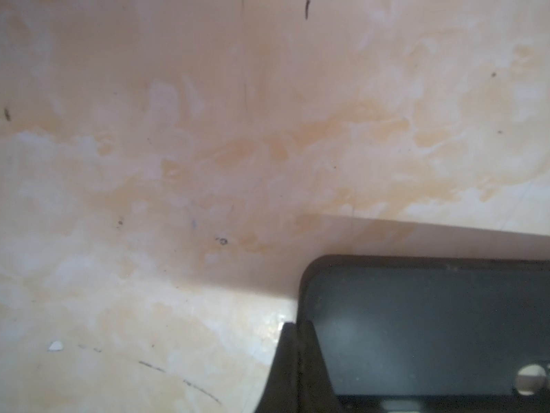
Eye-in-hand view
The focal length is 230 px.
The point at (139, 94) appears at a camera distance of 10.0 centimeters.
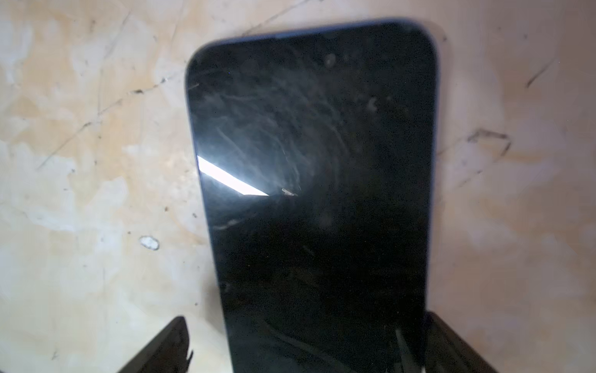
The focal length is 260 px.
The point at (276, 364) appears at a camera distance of 9.8 centimeters.
